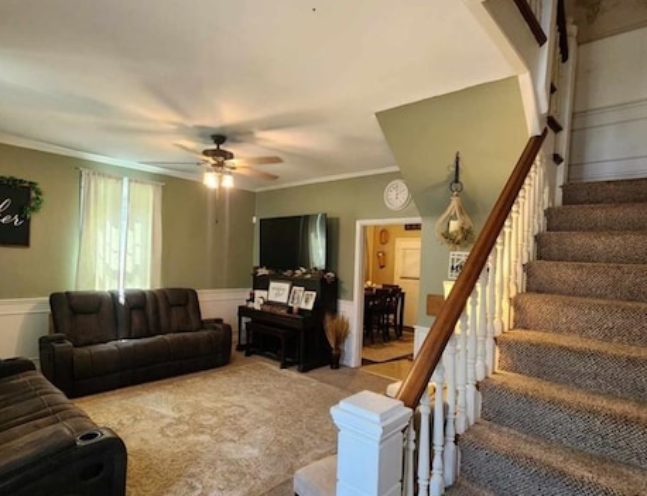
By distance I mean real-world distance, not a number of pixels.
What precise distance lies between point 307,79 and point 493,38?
1045 mm

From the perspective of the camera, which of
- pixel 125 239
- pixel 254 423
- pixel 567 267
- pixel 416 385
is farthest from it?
pixel 125 239

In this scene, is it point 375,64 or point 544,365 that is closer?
point 544,365

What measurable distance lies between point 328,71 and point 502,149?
50.0 inches

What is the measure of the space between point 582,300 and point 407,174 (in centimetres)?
160

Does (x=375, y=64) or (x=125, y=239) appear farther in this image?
(x=125, y=239)

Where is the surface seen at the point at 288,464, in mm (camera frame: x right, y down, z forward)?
(-251, 1516, 2525)

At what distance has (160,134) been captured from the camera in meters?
3.47

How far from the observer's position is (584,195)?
2.73 meters

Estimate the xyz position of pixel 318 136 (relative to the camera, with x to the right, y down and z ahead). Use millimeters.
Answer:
(-60, -1022, 3457)

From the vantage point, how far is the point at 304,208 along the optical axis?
561 cm

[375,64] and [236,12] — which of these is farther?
[375,64]

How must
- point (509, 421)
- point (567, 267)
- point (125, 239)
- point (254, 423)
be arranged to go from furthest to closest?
1. point (125, 239)
2. point (254, 423)
3. point (567, 267)
4. point (509, 421)

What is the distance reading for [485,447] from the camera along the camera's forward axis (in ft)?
4.80

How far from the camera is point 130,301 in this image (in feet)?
14.5

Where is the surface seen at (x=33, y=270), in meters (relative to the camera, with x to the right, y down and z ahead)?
(-3.26, 0.26, 3.97)

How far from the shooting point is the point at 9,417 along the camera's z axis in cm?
214

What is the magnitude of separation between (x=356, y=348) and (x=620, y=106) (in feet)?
12.0

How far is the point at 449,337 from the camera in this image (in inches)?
55.9

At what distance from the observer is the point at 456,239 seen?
9.24ft

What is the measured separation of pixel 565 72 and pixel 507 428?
272 cm

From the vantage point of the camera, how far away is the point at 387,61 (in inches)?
84.3

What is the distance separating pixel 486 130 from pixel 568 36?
1.13 m
